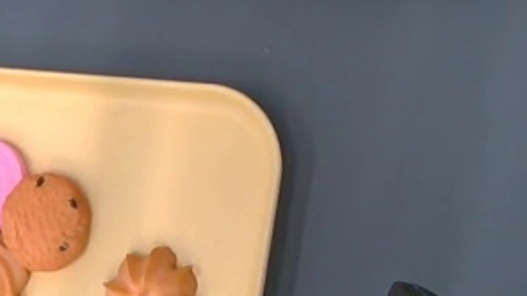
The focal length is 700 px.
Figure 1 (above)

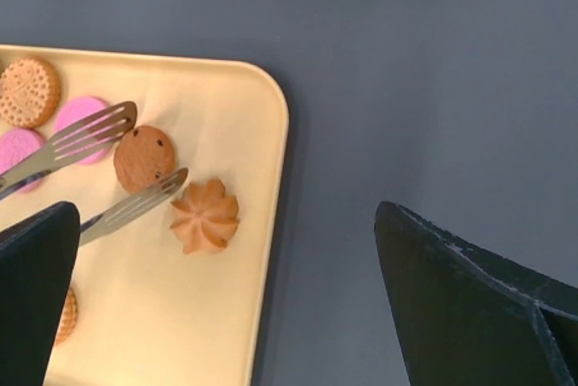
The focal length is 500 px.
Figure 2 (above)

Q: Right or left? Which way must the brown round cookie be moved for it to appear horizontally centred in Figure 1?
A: right
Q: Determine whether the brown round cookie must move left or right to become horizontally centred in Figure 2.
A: right
